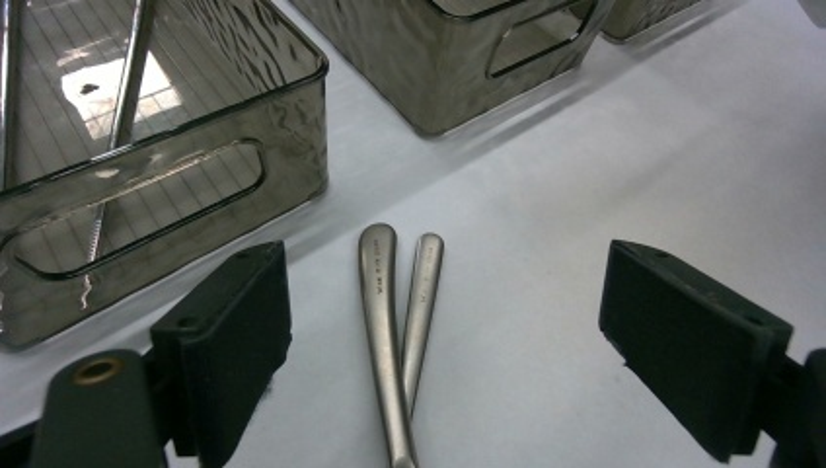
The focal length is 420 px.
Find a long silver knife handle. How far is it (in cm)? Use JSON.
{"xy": [431, 244], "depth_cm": 20.9}
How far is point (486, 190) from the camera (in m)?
0.23
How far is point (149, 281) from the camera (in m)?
0.18
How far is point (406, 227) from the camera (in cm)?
21.5
